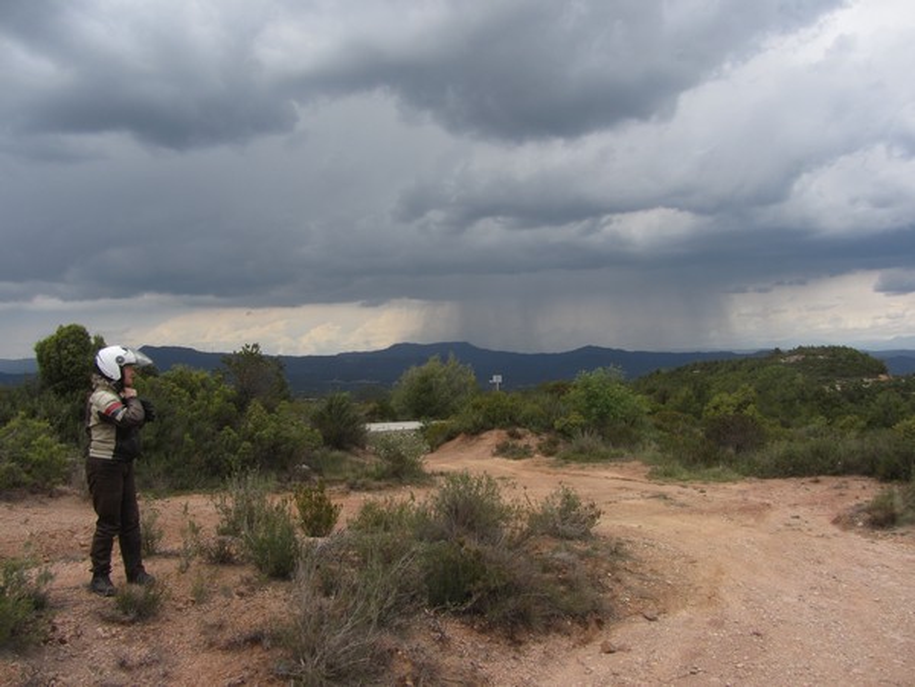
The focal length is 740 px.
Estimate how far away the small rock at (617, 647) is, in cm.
594.7
